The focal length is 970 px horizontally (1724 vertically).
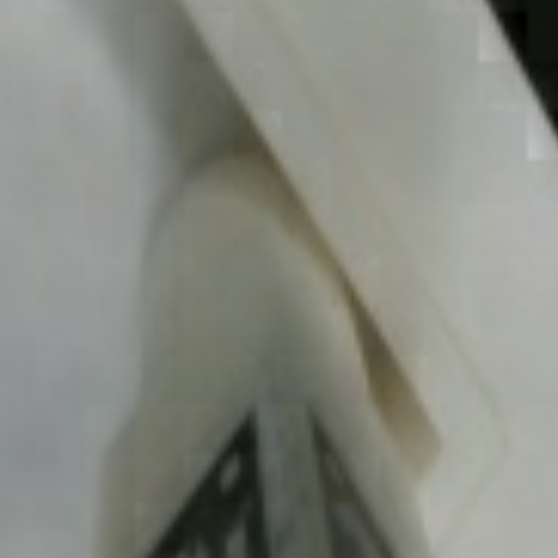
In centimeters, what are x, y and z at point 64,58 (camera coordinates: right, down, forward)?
(-3.3, -1.9, 14.8)

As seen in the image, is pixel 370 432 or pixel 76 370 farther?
pixel 76 370

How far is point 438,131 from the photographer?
12.7 centimetres

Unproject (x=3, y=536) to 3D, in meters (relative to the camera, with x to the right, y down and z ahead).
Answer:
(-0.047, 0.024, 0.164)

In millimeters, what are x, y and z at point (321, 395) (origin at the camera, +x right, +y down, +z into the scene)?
(5, 8, 112)

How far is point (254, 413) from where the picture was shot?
10.7cm

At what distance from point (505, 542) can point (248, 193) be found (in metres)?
0.048

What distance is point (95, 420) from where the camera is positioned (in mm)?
161

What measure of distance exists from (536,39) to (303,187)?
0.164 feet

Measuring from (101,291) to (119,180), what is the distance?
0.011 meters

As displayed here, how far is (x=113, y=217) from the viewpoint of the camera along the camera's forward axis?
0.504 feet

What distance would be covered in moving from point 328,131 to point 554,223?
1.28 inches

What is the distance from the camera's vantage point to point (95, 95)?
149mm

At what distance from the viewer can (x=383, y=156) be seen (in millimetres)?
128

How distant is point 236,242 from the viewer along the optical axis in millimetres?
134

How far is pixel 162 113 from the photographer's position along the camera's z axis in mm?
151

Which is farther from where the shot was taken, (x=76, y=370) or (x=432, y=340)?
(x=76, y=370)

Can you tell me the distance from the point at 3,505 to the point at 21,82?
1.64 inches

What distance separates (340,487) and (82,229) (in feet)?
0.218

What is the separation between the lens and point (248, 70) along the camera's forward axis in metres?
0.123
